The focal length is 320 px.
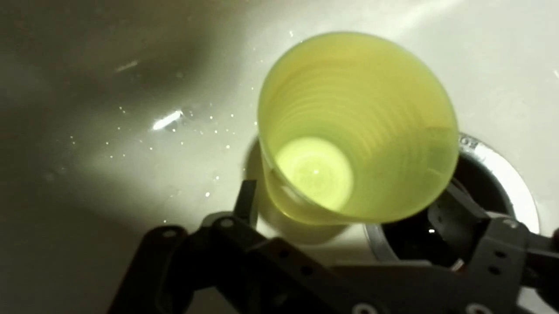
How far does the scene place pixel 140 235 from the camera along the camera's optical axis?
0.172 m

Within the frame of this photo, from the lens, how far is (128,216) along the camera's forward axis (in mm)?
174

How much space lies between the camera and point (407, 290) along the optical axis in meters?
0.086

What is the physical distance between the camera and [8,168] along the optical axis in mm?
173

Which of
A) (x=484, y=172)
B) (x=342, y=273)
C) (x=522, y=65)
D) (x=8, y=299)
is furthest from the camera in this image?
(x=522, y=65)

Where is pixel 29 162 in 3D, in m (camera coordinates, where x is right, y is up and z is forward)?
(-0.138, -0.003, 0.175)

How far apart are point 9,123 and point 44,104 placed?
2.0cm

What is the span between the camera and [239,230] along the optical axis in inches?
4.39

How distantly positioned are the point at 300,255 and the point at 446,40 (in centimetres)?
21.5

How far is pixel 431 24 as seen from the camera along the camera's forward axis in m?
0.236

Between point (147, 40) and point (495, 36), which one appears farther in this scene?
point (495, 36)

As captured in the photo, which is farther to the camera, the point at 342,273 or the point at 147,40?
the point at 147,40

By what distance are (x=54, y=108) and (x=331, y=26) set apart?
182 mm

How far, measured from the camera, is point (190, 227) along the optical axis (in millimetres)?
176

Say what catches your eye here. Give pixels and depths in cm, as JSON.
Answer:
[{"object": "drain", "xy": [519, 188], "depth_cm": 20.3}]

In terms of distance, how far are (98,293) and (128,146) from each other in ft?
0.258

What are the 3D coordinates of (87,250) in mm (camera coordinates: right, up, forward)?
(-101, -48, 167)

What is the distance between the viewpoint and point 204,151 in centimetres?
19.1
